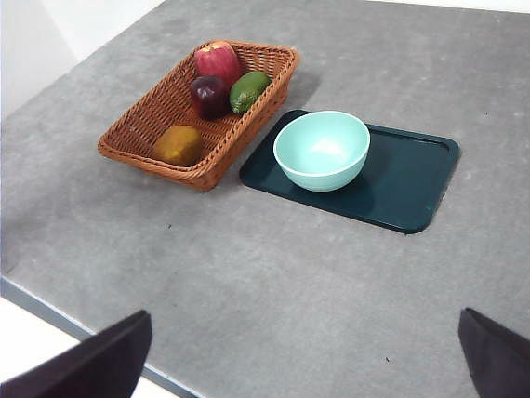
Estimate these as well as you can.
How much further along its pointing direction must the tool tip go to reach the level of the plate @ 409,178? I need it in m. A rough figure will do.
0.41
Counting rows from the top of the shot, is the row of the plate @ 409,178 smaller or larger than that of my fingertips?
smaller
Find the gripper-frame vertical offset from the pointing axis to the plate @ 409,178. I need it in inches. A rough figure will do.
3 down
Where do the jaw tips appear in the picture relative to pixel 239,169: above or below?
below
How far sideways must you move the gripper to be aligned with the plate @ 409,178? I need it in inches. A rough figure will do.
5 to the right
